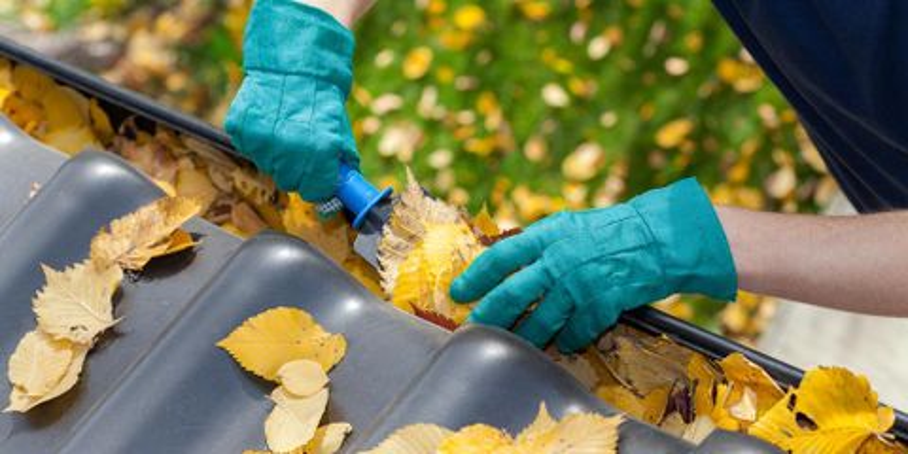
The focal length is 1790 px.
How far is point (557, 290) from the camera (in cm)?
132.8
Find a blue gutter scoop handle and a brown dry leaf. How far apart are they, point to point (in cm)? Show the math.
Blue gutter scoop handle: pixel (358, 193), depth ~ 141.2 cm
Brown dry leaf: pixel (426, 254), depth ~ 132.7 cm
Difference across the image ~ 7.2 cm
Depth difference = 141.2 - 132.7 = 8.5 cm
Distance = sqrt(difference across the image**2 + depth difference**2) = sqrt(7.2**2 + 8.5**2) = 11.1 cm
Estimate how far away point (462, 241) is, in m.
1.348
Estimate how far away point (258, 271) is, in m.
1.258
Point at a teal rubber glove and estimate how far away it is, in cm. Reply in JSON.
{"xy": [602, 265], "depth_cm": 135.4}
